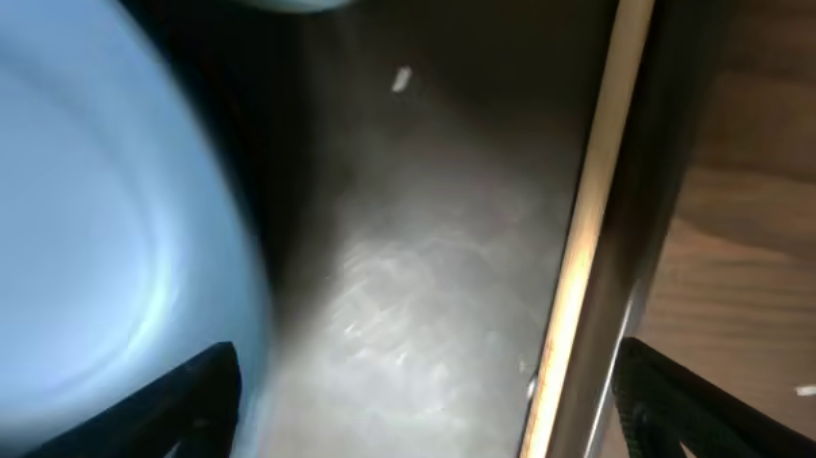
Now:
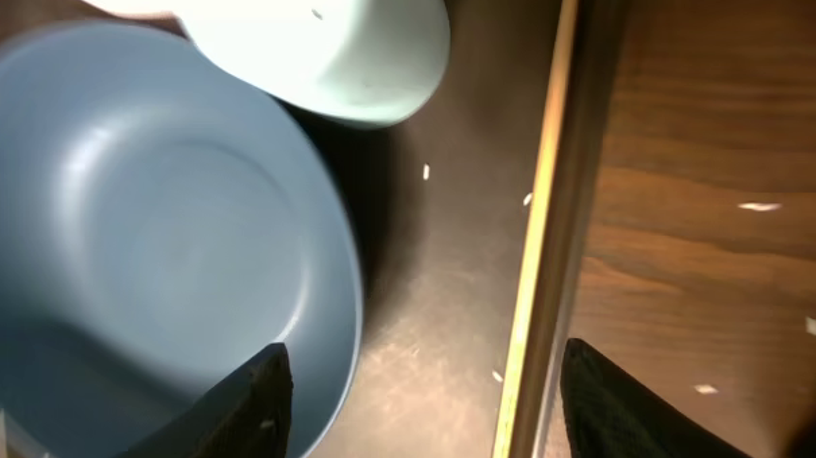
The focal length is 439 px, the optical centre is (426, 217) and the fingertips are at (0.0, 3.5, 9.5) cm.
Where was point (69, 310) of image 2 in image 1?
out of view
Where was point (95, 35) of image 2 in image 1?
out of view
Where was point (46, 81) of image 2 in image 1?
out of view
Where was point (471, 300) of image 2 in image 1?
[483, 284]
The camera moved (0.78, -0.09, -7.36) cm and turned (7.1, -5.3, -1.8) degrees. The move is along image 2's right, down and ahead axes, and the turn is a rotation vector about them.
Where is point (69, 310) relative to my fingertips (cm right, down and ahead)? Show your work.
Same point in image 1: out of view, so can't triangulate
Estimated depth ≈ 23.3 cm
Right of the camera ≈ -19.2 cm
Down from the camera ≈ 5.0 cm
Offset = (right, down, depth) - fingertips = (-19.2, 5.0, 23.3) - (0.0, 3.5, 9.5) = (-19.2, 1.5, 13.8) cm
Would closing now pinch that exact spot? no
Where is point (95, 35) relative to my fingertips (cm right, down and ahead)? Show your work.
Same point in image 1: out of view, so can't triangulate
Estimated depth ≈ 16.6 cm
Right of the camera ≈ -12.7 cm
Down from the camera ≈ -7.0 cm
Offset = (right, down, depth) - fingertips = (-12.7, -7.0, 16.6) - (0.0, 3.5, 9.5) = (-12.7, -10.5, 7.1) cm
Would closing now pinch that exact spot? no
